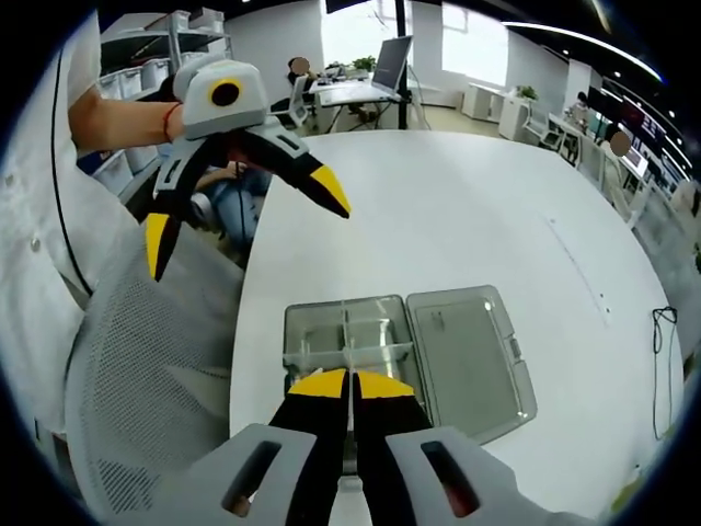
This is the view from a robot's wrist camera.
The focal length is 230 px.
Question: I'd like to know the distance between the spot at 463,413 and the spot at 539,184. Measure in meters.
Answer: 0.619 meters.

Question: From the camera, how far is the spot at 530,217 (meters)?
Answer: 0.359 meters.

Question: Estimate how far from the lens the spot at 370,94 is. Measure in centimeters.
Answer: 63.3 centimeters.

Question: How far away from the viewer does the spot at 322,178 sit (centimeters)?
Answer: 17.9 centimeters.

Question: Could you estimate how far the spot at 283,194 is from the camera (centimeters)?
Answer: 43.2 centimeters.

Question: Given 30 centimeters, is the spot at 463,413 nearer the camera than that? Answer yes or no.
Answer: Yes.

